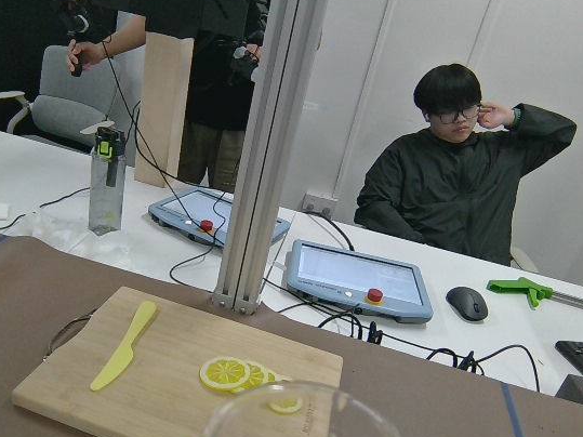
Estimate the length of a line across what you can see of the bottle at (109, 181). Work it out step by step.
True span: about 6.5 cm
Opposite edges: (91, 180), (123, 182)
Span in the image = sqrt((123 - 91)^2 + (182 - 180)^2) = 32 px
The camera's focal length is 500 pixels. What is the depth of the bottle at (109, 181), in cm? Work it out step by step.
Distance from the camera = focal length * true span / span in the image = 500 * 6.5 / 32 = 101.6 cm
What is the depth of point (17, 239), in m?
0.80
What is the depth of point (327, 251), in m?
1.17
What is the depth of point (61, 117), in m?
2.41
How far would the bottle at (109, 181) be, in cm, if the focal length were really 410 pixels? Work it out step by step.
Distance from the camera = focal length * true span / span in the image = 410 * 6.5 / 32 = 83.3 cm
